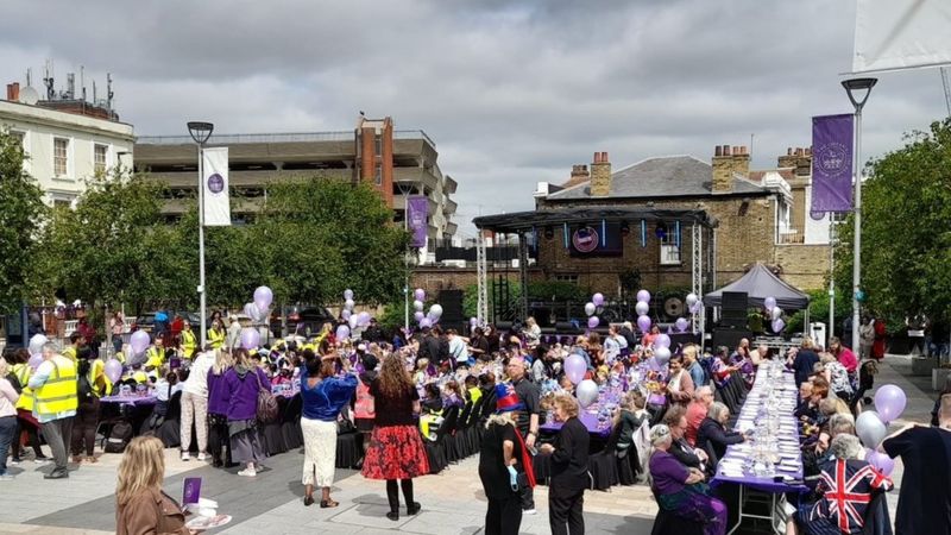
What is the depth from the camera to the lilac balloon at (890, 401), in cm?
741.4
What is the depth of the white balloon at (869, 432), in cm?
643.0
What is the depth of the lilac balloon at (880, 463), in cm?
634.0
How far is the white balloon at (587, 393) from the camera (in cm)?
900.8
